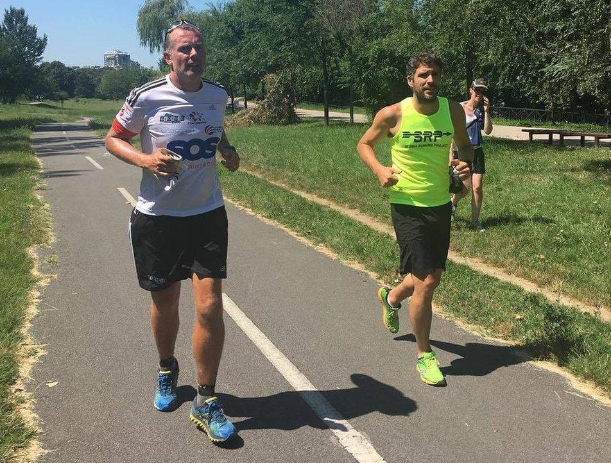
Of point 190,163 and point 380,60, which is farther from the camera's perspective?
point 380,60

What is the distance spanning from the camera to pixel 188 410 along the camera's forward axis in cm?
406

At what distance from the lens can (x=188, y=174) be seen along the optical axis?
12.3ft

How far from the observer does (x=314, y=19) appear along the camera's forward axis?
34042 millimetres

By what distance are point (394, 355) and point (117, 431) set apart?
2.11 metres

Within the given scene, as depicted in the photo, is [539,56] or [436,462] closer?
[436,462]

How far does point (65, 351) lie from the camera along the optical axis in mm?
5095

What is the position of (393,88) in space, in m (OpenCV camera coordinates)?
(4.47, -7.26, 34.23)

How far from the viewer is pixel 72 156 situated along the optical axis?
23104 mm

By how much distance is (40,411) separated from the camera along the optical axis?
4036mm

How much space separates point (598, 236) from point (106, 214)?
7.69 meters

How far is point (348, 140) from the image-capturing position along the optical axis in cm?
2408

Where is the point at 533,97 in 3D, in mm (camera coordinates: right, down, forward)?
(7238, -4278, 21510)

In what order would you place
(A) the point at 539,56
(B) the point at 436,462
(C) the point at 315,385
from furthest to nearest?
1. (A) the point at 539,56
2. (C) the point at 315,385
3. (B) the point at 436,462

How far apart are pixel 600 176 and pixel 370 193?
506 cm

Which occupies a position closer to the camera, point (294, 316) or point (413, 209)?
point (413, 209)

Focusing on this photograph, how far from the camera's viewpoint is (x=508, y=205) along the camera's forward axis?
34.4 feet

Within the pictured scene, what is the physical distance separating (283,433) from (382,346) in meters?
1.60

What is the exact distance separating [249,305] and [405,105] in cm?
261

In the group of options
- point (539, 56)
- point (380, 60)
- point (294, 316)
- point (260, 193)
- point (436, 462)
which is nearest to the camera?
point (436, 462)

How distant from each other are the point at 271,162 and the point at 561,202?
30.2ft

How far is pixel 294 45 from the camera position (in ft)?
113

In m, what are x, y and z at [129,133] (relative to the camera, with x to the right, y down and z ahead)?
(-0.99, -0.55, 3.80)
